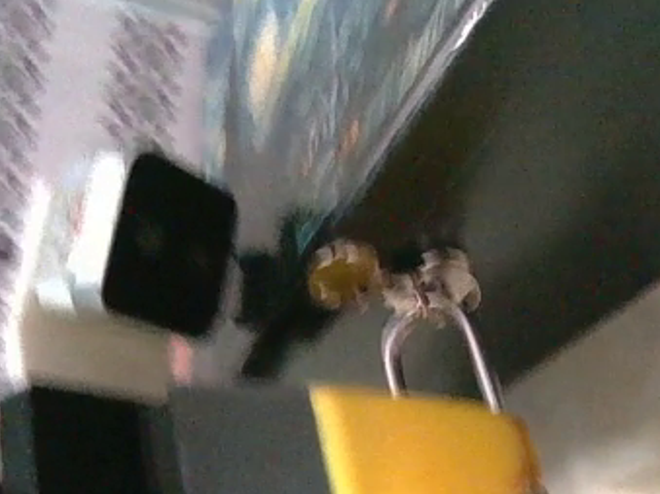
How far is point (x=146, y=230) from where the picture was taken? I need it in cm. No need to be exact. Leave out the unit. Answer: 19
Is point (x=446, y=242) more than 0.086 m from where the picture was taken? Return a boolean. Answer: true
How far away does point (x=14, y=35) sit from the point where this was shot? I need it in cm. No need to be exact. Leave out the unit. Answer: 83
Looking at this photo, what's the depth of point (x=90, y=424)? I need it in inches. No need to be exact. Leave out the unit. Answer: 6
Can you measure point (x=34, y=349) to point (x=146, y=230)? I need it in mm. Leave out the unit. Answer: 37
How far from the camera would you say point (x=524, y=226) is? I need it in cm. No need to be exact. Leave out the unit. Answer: 15
